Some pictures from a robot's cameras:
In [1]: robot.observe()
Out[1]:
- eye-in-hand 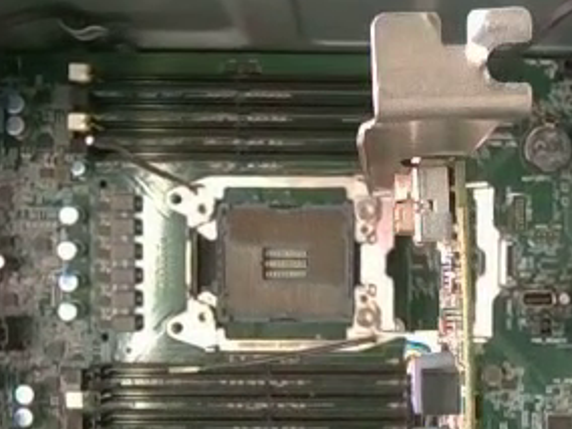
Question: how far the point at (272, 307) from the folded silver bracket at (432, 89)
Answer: 22.4 cm

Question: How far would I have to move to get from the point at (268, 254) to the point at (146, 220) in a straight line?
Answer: 5.5 cm

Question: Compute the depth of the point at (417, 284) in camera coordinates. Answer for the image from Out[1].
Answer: 34.0 cm

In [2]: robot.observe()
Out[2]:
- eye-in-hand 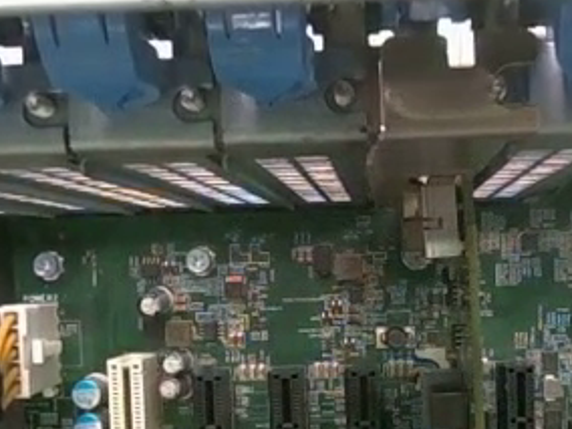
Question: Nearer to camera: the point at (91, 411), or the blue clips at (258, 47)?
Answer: the blue clips at (258, 47)

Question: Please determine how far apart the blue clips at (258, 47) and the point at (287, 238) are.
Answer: 12.4 cm

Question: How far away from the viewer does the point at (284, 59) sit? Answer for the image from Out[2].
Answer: 9.8 cm

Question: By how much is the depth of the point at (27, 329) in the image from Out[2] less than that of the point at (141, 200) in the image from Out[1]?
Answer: 15.1 cm

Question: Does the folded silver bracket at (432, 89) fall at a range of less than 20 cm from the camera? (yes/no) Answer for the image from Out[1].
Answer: yes

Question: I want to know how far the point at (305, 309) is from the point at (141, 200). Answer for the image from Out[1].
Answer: 8.4 cm

